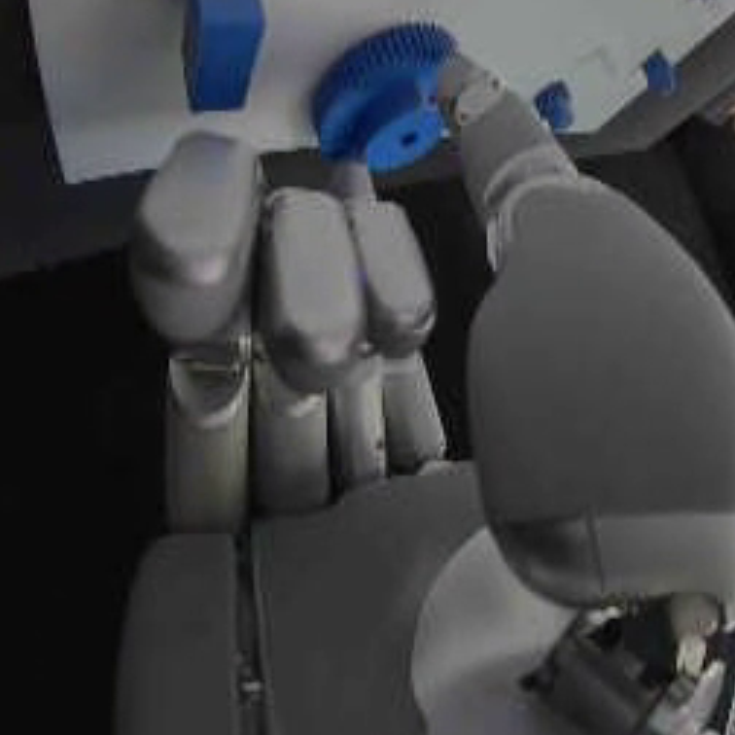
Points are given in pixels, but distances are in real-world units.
Input: So how far is the spot at pixel 707,16 from the spot at pixel 704,246?
Output: 230.9 centimetres
Input: From the camera's point of view, is the spot at pixel 281,167 or the blue block @ 217,18 farther away?
Output: The spot at pixel 281,167
Input: please estimate depth for the spot at pixel 179,74
Output: 9.0 centimetres
Input: What's the depth to the spot at pixel 161,94?
Output: 9.4 centimetres
Input: How much more depth does the spot at pixel 704,246 have than the spot at pixel 129,150?
Output: 156.5 centimetres
Input: Can you tell me whether the spot at pixel 707,16 or the spot at pixel 316,88 is closer to the camera?
Output: The spot at pixel 316,88
